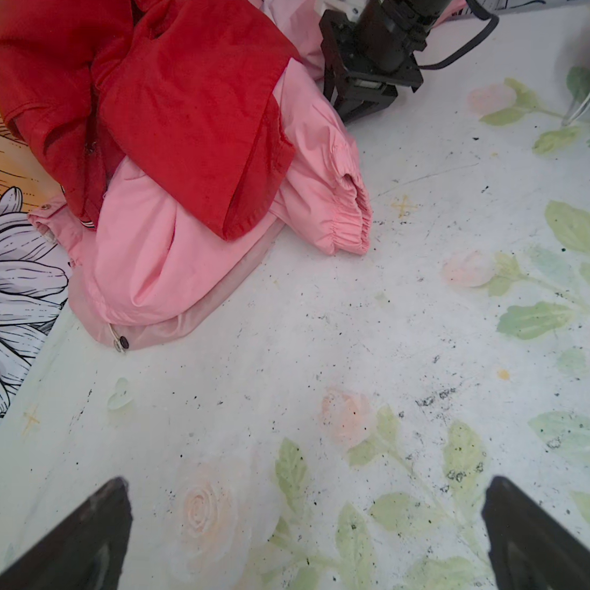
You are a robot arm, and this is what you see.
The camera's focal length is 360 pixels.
The cuffed sleeve located at <341, 219>: still ahead of the fingertips after they advance 6 inches in the direction they face?
yes
How much left-right adjustment before the fingers are lined up with the cuffed sleeve located at <341, 219>?
Maybe 1.3 inches right.
